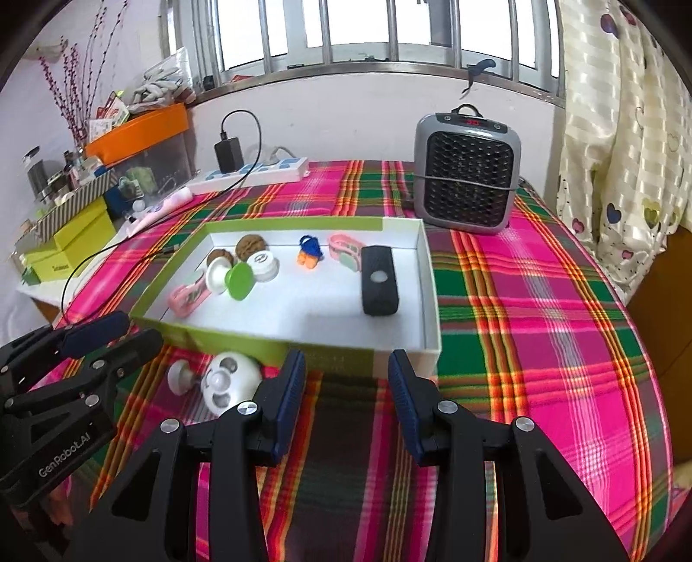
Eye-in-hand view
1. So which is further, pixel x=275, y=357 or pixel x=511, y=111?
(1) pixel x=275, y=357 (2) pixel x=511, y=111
(2) pixel x=511, y=111
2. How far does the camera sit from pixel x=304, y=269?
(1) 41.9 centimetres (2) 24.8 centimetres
(2) 24.8 centimetres
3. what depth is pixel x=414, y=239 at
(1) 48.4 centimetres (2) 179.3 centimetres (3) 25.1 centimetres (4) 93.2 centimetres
(3) 25.1 centimetres
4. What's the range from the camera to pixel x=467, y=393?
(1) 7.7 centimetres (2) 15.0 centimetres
(2) 15.0 centimetres
